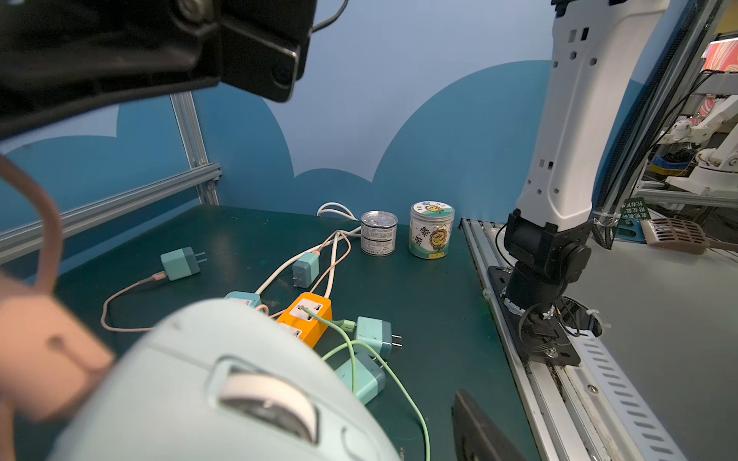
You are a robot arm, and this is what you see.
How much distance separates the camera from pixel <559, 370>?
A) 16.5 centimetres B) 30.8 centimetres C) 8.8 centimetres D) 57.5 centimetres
B)
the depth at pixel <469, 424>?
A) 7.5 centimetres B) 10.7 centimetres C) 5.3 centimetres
A)
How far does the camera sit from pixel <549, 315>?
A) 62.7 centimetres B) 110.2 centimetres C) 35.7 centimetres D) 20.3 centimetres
C)
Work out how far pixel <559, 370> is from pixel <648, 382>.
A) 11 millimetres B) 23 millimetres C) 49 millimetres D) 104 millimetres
D)
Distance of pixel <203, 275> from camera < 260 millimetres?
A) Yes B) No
B)
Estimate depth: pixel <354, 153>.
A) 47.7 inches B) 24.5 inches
B)
